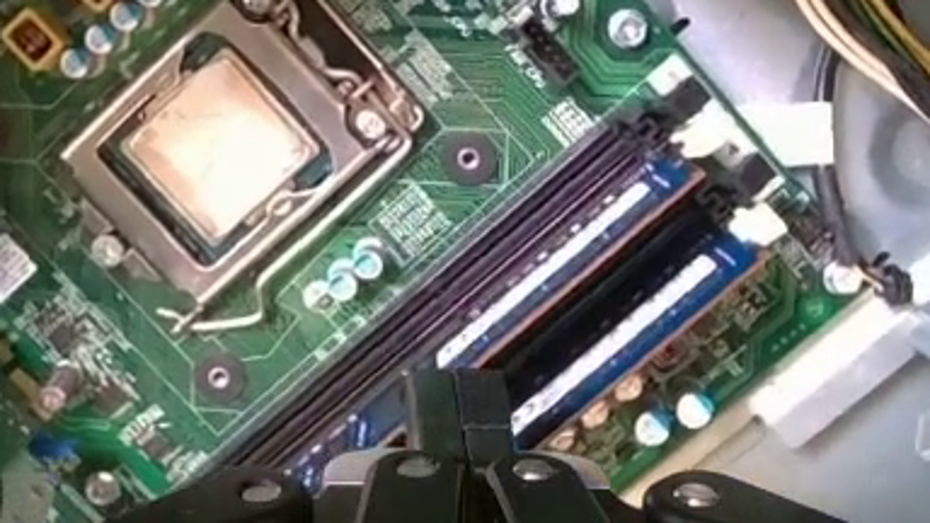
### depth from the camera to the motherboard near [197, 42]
202 mm

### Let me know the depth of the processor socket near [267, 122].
203 mm

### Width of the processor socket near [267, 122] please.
68 mm

